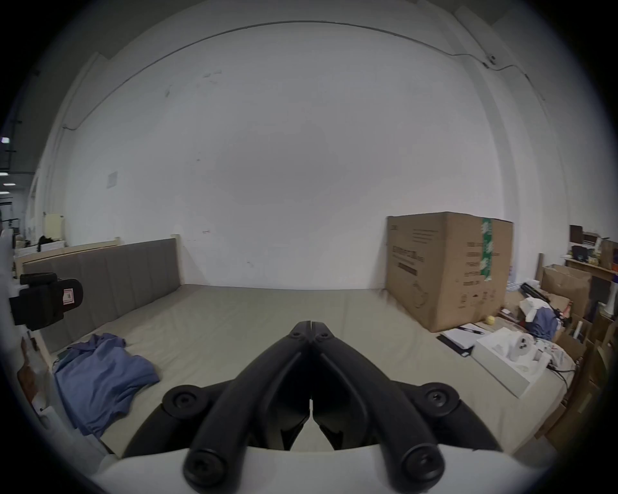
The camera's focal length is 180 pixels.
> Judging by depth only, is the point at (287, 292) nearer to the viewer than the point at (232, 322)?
no
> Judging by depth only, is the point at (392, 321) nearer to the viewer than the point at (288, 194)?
yes
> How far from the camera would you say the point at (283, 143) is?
around 109.9 centimeters
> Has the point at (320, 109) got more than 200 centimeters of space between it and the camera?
no
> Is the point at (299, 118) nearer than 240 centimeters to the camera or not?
yes
